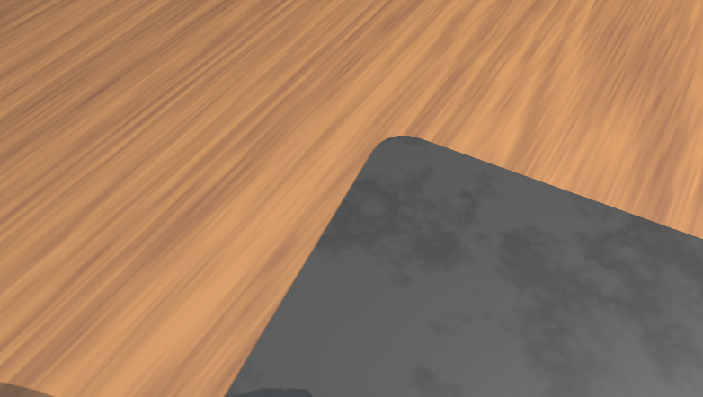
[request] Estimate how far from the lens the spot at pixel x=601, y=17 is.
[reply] 23.1 cm
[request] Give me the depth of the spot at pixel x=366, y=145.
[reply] 18.4 cm
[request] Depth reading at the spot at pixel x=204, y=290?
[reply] 15.0 cm
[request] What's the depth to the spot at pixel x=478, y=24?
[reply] 22.6 cm
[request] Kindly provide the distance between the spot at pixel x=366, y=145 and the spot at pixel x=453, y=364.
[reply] 7.9 cm
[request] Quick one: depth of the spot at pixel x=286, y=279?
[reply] 15.2 cm
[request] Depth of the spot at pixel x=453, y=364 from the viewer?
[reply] 13.9 cm
